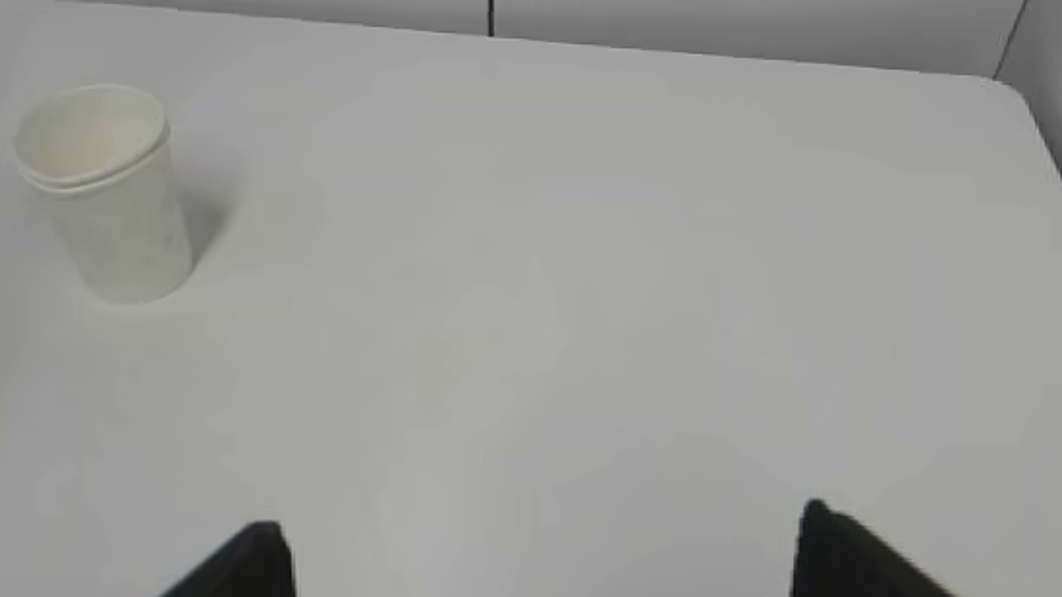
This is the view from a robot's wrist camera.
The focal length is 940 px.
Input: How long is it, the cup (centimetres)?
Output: 10.5 centimetres.
